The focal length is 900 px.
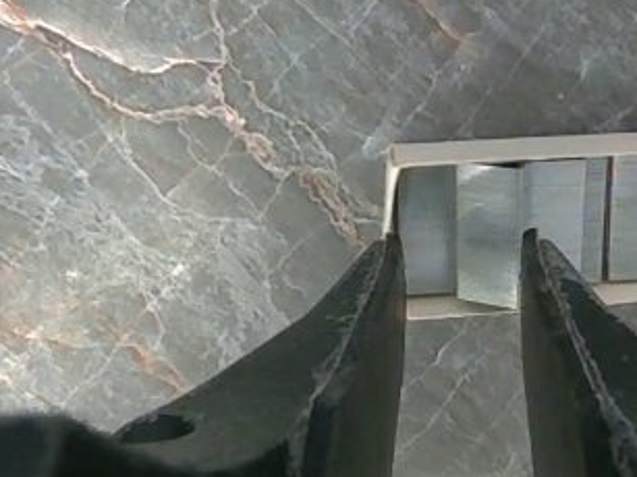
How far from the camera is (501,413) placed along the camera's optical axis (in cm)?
18.6

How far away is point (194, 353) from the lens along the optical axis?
0.180m

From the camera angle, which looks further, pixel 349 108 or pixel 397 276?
pixel 349 108

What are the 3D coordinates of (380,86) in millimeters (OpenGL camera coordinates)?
(12, 28, -162)

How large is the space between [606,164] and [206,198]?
73 millimetres

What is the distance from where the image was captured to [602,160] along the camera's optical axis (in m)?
0.157

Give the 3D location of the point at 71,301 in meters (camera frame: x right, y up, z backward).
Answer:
(-0.044, -0.011, -0.176)

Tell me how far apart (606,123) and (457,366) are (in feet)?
0.187

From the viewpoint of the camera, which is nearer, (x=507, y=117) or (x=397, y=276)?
(x=397, y=276)

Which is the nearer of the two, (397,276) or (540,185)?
(397,276)

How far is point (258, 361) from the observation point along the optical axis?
9.7 cm

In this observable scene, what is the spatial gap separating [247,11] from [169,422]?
0.094 metres

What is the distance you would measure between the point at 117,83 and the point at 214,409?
9.2 cm

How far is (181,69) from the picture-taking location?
0.161m

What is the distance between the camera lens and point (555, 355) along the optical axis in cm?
9.5

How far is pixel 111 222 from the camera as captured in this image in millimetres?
170

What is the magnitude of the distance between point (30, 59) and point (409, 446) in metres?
0.104

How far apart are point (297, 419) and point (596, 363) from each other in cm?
3.2

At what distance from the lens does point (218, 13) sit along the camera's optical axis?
6.19 inches

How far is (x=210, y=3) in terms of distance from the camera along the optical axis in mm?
157

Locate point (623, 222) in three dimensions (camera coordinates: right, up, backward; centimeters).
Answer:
(5.7, 0.3, -16.2)
